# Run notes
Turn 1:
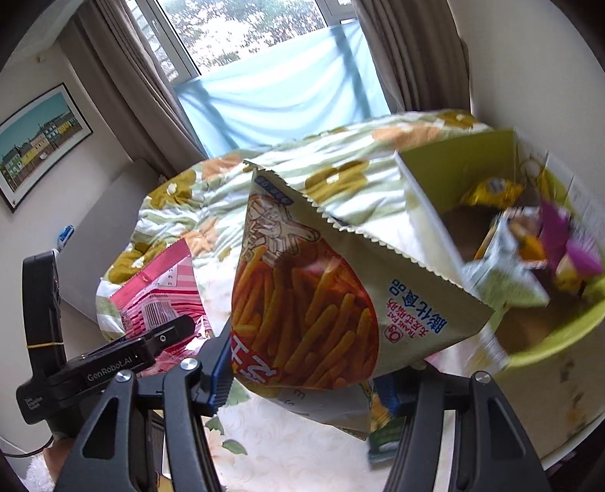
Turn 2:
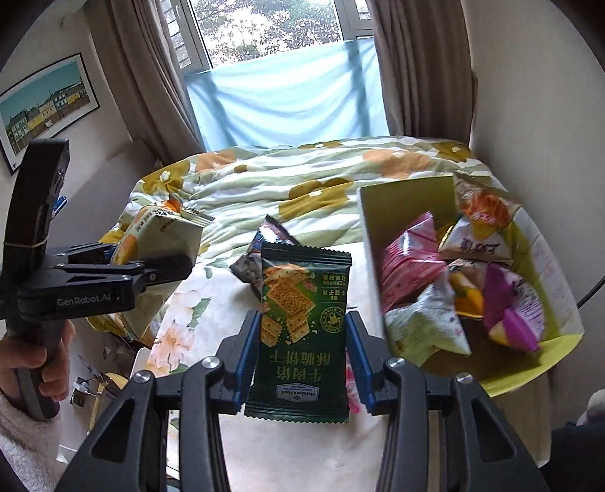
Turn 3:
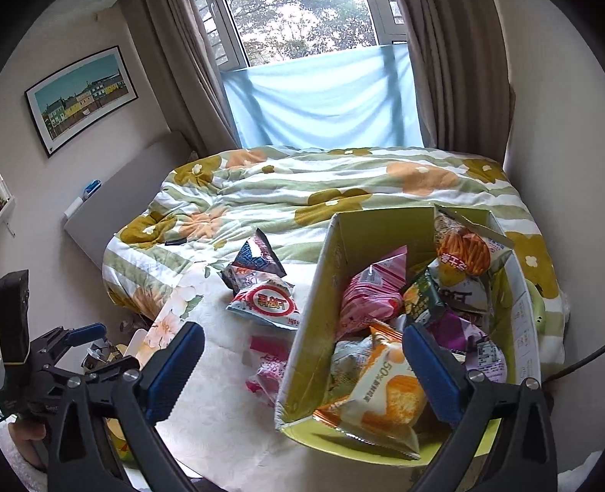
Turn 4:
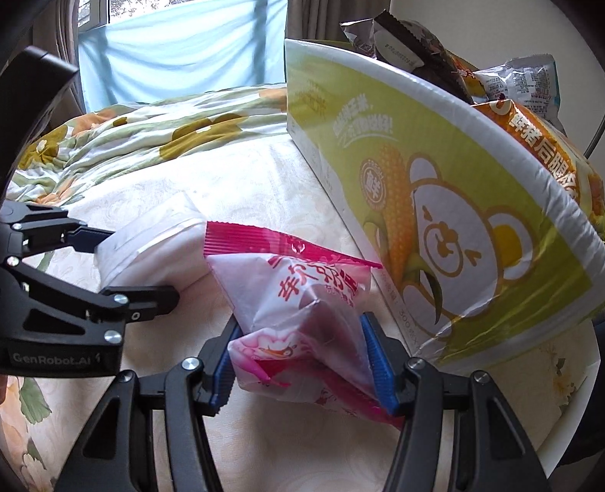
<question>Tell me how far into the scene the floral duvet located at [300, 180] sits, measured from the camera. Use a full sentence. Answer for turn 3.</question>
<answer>Measured from the camera, the floral duvet located at [300, 180] is 104cm away.</answer>
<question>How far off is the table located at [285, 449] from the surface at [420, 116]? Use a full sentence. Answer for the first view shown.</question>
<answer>The distance of the surface at [420, 116] from the table located at [285, 449] is about 137cm.</answer>
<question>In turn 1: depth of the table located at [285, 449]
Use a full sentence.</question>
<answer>Along the camera's viewing axis, the table located at [285, 449] is 20cm out.</answer>
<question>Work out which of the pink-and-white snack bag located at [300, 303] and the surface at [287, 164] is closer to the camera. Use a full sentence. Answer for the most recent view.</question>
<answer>Between the pink-and-white snack bag located at [300, 303] and the surface at [287, 164], the one that comes first in depth is the pink-and-white snack bag located at [300, 303].</answer>
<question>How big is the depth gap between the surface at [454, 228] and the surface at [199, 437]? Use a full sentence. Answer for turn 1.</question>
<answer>The depth of the surface at [454, 228] exceeds that of the surface at [199, 437] by 27cm.</answer>
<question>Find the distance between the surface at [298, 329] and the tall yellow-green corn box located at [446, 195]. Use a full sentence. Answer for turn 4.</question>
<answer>The distance of the surface at [298, 329] from the tall yellow-green corn box located at [446, 195] is about 8cm.</answer>
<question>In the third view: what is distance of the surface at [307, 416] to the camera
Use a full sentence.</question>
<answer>The picture puts the surface at [307, 416] at a depth of 21cm.</answer>
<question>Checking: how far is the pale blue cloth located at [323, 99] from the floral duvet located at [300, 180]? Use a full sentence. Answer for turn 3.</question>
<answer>The 3D distance between the pale blue cloth located at [323, 99] and the floral duvet located at [300, 180] comes to 70cm.</answer>
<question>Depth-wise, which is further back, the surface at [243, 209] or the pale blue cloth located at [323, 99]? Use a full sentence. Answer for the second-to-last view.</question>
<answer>Looking at the surface at [243, 209] and the pale blue cloth located at [323, 99], the one further back is the pale blue cloth located at [323, 99].</answer>
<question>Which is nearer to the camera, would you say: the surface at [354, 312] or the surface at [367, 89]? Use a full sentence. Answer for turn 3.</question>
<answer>In the depth comparison of the surface at [354, 312] and the surface at [367, 89], the closer one is the surface at [354, 312].</answer>
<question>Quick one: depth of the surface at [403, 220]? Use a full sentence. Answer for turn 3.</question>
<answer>As far as I can tell, the surface at [403, 220] is 33cm from the camera.</answer>
